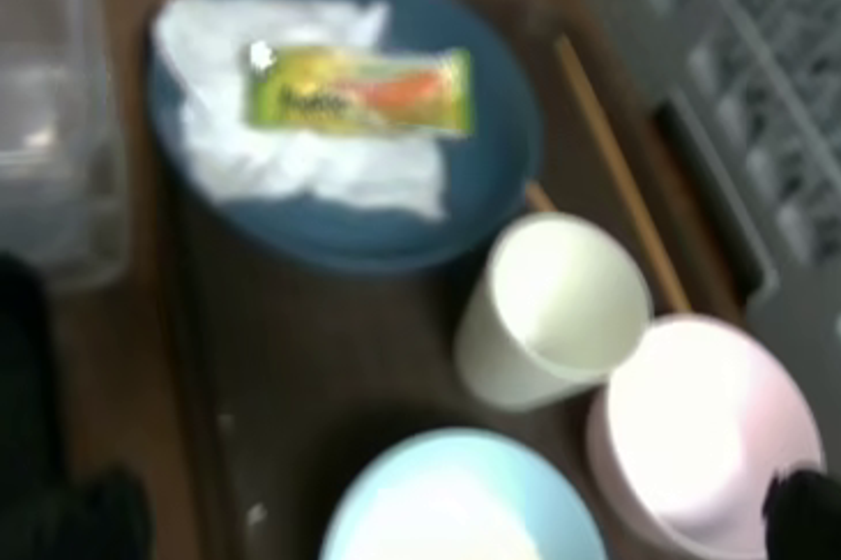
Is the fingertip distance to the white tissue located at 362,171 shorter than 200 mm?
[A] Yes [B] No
B
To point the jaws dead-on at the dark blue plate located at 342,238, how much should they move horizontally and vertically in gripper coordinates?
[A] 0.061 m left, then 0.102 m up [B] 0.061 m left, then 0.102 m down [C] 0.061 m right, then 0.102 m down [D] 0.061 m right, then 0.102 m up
B
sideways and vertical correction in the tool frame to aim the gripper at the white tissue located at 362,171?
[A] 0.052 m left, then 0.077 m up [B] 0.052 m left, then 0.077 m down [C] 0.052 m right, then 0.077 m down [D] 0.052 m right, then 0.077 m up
B
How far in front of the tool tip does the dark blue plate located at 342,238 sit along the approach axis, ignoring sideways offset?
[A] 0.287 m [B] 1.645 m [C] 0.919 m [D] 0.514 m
A
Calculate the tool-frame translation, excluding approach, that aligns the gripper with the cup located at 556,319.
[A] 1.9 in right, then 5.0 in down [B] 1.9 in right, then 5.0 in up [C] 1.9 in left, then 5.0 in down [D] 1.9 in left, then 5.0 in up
A
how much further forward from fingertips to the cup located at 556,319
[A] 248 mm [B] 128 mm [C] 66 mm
A
